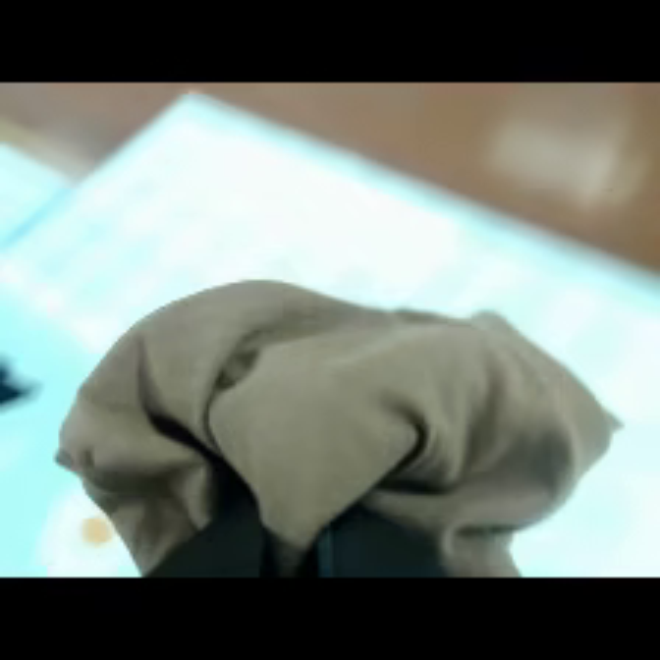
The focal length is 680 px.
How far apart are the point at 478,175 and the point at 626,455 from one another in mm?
331

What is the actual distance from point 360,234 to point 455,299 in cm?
12.8

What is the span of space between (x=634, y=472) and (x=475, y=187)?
1.093 ft

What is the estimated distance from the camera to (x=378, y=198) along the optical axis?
0.729 meters

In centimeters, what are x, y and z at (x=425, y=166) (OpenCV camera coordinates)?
(15.1, -21.7, 73.2)

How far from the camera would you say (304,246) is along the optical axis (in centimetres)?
71.7

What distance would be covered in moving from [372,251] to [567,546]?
340 millimetres

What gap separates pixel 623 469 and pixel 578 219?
261 millimetres

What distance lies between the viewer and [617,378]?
1.874 ft

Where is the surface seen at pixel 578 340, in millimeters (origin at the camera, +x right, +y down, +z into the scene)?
(259, -23, 599)

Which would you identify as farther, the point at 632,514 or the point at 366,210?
the point at 366,210

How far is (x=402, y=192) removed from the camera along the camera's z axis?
721 millimetres

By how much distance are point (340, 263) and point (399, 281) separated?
6.5 centimetres

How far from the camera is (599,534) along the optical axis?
0.499 metres

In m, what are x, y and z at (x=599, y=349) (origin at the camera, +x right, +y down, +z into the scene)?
(0.273, -0.015, 0.591)

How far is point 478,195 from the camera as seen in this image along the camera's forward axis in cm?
69.8

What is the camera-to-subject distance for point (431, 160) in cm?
73.4

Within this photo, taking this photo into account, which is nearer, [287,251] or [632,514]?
[632,514]

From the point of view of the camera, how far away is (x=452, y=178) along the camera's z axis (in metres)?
0.716

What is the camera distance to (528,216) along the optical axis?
67.2 centimetres
